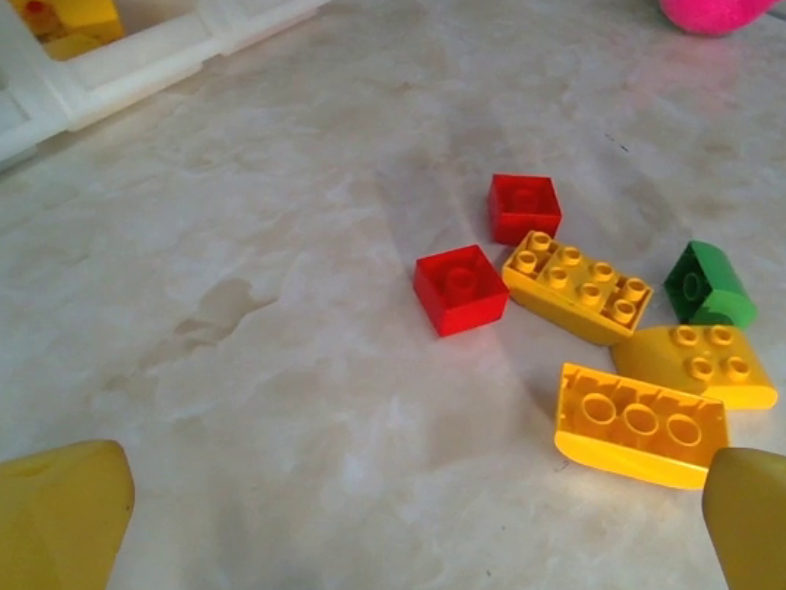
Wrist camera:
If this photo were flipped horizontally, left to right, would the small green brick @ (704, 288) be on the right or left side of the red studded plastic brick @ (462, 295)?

left

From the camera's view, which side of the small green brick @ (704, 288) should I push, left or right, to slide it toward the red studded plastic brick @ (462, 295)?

right

